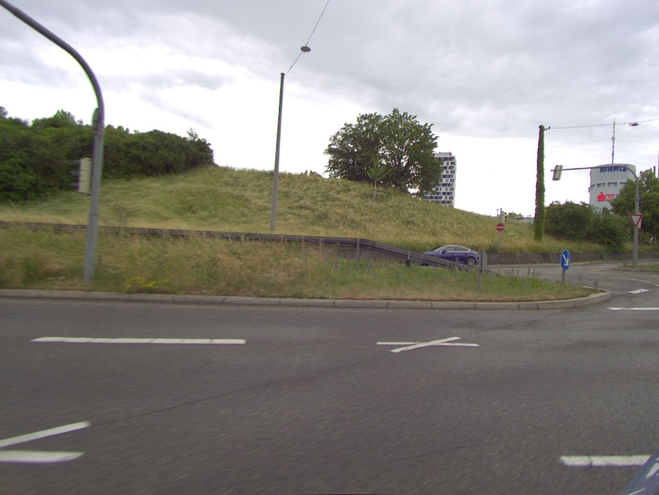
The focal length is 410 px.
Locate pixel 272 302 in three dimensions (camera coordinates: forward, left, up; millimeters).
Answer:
(9219, 1275, -1190)

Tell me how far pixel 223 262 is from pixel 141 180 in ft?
94.2

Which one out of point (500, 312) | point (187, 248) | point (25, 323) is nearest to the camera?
point (25, 323)

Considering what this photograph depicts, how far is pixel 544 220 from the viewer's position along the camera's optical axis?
116 feet

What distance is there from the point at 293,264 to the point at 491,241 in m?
21.3

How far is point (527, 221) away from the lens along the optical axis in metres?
46.2

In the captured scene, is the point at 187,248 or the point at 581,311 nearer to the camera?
the point at 581,311

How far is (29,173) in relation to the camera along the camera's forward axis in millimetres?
30246

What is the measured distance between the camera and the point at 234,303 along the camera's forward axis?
9.17 metres

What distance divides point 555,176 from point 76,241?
1064 inches

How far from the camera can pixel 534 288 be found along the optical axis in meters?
10.6

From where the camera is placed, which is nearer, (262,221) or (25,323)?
(25,323)

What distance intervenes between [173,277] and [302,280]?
3139 mm

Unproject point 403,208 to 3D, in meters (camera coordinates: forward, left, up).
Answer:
(36.55, -6.70, 3.42)

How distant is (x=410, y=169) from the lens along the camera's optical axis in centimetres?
4610

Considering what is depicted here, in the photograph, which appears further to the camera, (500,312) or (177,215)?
(177,215)

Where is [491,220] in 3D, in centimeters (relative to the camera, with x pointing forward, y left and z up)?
(4064, -1635, 266)

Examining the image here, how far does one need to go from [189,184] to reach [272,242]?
2431 cm

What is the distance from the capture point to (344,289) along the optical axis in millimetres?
10180

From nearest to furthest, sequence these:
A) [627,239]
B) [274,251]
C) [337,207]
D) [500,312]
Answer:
[500,312]
[274,251]
[337,207]
[627,239]

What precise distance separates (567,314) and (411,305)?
10.8 ft

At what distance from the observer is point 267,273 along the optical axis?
10124mm

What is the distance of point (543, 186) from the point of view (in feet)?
116
